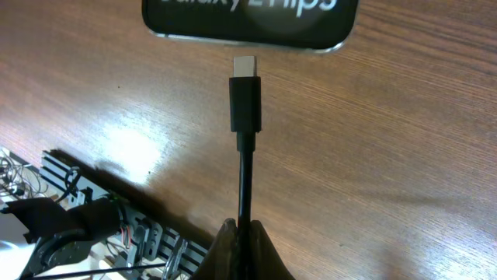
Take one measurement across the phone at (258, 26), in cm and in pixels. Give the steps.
Real span ≈ 6.8 cm
Endpoints: (147, 26), (352, 26)
Span in the image = 352 - 147 = 205 px
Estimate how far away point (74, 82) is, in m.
0.449
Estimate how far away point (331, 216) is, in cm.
30.9
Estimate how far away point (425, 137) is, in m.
0.265
